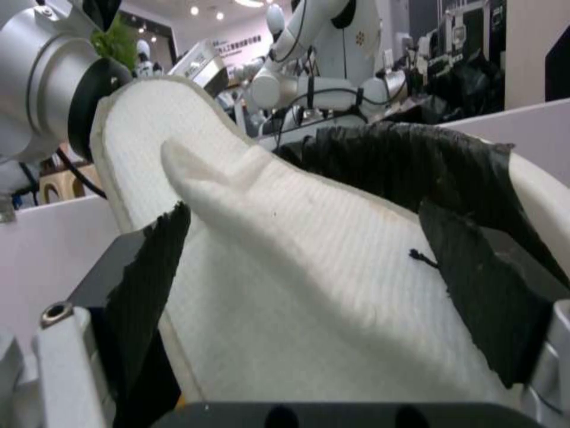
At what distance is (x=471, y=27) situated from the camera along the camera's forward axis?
1.805 metres

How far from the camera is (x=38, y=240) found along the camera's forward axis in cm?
63.8

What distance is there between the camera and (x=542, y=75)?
1.113 metres

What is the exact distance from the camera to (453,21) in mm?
1862

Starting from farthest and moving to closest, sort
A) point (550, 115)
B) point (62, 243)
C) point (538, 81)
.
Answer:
point (538, 81)
point (62, 243)
point (550, 115)

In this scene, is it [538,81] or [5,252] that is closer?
[5,252]

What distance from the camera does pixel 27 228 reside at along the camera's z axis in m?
0.636

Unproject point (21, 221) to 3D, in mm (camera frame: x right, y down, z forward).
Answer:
(-581, 11, 634)

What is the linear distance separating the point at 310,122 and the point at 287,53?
8.97 inches

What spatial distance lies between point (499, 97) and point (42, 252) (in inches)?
76.76

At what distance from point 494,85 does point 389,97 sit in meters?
1.056

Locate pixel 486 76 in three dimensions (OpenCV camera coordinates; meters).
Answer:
(1.081, -0.557, 1.548)

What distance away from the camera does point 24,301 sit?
0.692 m

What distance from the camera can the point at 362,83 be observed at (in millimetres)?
997

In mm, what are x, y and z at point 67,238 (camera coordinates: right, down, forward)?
(-471, 38, 621)

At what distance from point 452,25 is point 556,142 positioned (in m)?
1.800

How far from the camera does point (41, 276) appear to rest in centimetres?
66.1

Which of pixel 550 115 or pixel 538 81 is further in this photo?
pixel 538 81

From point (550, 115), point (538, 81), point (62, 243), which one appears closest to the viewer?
point (550, 115)

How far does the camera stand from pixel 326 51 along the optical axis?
978 millimetres

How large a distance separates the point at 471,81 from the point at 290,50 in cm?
122.1

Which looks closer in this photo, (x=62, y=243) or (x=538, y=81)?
(x=62, y=243)

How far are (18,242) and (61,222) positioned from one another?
13.7 cm
